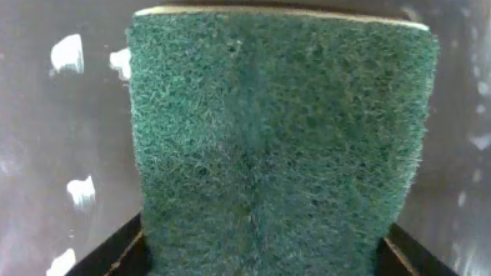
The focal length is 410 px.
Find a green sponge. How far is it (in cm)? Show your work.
Location: (281, 93)
Edge pixels: (136, 155), (420, 155)
Size in the image = 420 - 136 = 284 px
Physical size ≈ 5.3 cm
Depth = focal length · physical size / size in the image = 410 · 5.3 / 284 = 7.7 cm
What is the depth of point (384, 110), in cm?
7.2
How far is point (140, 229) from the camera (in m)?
0.080
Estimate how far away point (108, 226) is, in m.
0.113
